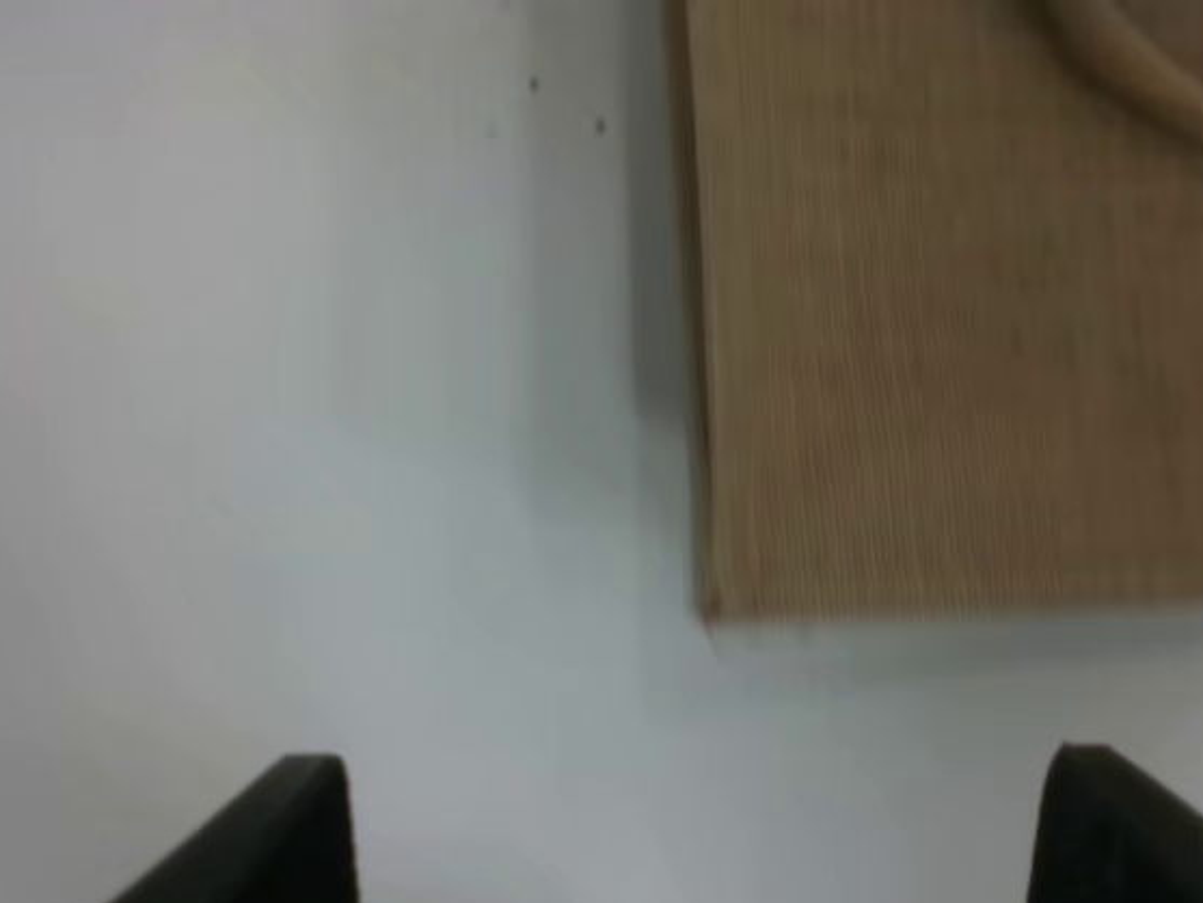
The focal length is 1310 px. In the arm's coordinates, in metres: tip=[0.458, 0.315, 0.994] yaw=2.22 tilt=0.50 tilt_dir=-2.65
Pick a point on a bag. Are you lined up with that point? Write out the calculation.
Bag: at (994, 325)
Spot straight below the gripper: (594, 706)
Offset right in the picture: about 0.110 m
Offset up in the picture: about 0.106 m
Picture right, in the arm's axes = (cos(yaw), sin(yaw)) = (cos(2.22), sin(2.22)) = (-0.605, 0.797)
Picture up, in the arm's axes = (-sin(yaw), cos(yaw)) = (-0.797, -0.605)
Move = offset right * picture right + offset up * picture up = 0.110 * (-0.605, 0.797) + 0.106 * (-0.797, -0.605) = (-0.151, 0.024) m
Goal = tip + move = (0.458, 0.315) + (-0.151, 0.024) = (0.307, 0.339) m
Length of the move = sqrt((-0.151)^2 + 0.024^2) = 0.153 m
Lined up (within 0.02 m)? 0.153 >= 0.02, so no
